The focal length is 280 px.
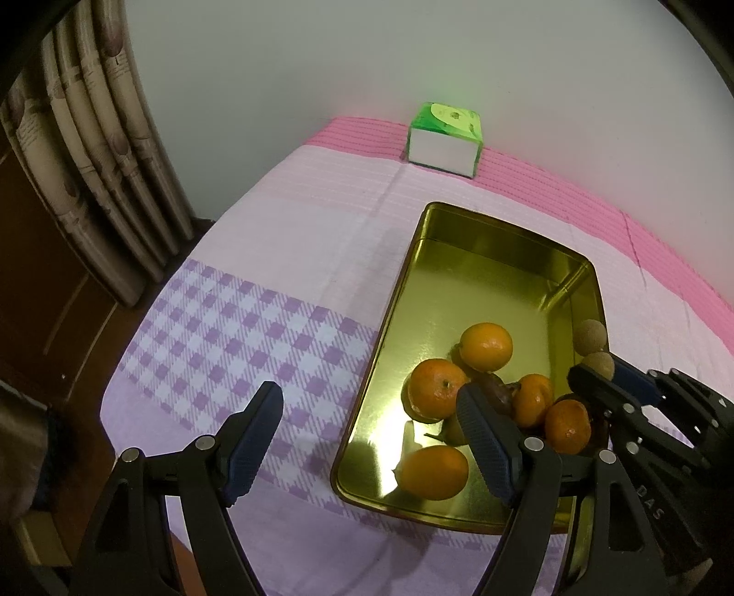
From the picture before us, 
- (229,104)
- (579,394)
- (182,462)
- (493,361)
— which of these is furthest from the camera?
(229,104)

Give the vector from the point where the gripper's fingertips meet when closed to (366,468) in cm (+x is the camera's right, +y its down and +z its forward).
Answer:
(-0.1, 6.7, 3.4)

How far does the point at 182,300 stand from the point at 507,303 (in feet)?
0.97

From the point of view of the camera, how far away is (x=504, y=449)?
7.0cm

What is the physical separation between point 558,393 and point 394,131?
0.43 m

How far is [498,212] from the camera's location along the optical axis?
0.30 m

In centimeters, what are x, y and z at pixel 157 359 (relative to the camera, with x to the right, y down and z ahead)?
(-18.3, 4.1, 19.5)

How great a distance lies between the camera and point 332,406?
0.19 metres

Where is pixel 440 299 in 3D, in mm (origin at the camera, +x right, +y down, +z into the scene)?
(59, -10, 229)

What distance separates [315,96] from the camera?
0.41m

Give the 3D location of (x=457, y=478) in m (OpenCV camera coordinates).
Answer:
(0.050, 0.093, 0.134)

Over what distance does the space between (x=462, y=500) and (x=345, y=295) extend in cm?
17.8

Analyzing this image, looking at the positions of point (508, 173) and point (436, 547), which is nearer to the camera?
point (436, 547)

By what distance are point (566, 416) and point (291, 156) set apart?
0.42 metres

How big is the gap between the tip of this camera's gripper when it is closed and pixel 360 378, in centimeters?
6.7

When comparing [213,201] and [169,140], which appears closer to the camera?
[169,140]

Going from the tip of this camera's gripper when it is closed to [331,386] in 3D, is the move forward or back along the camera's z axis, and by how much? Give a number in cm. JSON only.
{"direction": "forward", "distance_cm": 6.3}

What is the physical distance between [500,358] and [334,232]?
0.613 ft

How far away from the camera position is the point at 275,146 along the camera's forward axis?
53.7 cm

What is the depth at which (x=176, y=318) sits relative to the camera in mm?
215

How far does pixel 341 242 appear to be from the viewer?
0.855 feet

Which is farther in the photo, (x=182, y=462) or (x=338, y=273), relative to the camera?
(x=338, y=273)

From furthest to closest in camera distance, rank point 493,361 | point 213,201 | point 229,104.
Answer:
point 213,201
point 229,104
point 493,361

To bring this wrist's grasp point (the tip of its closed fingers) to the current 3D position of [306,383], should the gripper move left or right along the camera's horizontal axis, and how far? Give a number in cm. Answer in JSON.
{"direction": "left", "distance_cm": 4.3}

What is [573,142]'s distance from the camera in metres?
0.31

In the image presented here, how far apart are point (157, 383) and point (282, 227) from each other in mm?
192

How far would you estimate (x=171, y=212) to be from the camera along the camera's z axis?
766mm
